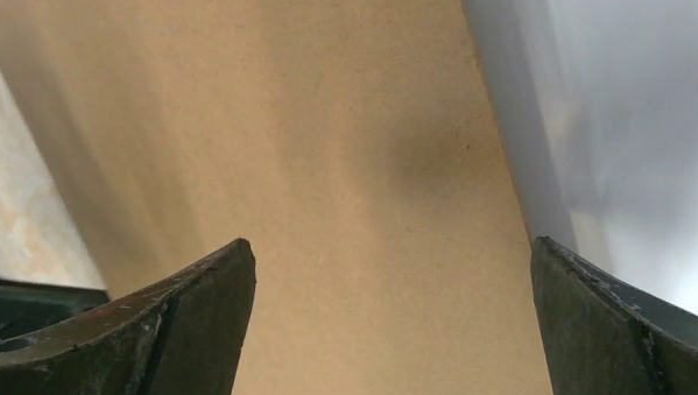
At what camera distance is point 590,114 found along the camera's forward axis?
15.1cm

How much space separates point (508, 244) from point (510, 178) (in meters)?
0.024

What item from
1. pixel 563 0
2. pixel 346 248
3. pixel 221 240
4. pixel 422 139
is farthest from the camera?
pixel 221 240

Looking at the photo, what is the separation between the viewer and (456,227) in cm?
17.9

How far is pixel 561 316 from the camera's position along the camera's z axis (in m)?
0.116

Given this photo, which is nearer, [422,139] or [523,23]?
[523,23]

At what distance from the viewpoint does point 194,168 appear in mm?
262

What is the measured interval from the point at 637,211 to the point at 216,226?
0.647ft

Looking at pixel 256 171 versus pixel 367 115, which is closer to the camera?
pixel 367 115

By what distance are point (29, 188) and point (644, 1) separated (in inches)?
16.26

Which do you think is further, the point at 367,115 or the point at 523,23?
the point at 367,115

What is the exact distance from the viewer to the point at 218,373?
0.402 feet

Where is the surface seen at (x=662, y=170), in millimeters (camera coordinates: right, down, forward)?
(96, -8, 144)

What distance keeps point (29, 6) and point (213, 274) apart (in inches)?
10.35

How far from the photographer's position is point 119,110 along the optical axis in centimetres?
28.3

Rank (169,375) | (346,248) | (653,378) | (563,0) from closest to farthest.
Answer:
(653,378)
(169,375)
(563,0)
(346,248)

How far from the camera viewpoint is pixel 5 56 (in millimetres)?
337

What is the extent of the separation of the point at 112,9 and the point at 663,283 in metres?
0.268

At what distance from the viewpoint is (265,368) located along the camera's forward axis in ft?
0.946

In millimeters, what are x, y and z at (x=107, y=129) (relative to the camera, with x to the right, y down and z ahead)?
(-135, -38, 298)

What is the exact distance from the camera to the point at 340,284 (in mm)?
226

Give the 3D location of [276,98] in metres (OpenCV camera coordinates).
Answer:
(-0.029, -0.041, 0.209)

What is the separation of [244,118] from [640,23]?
15.9 cm
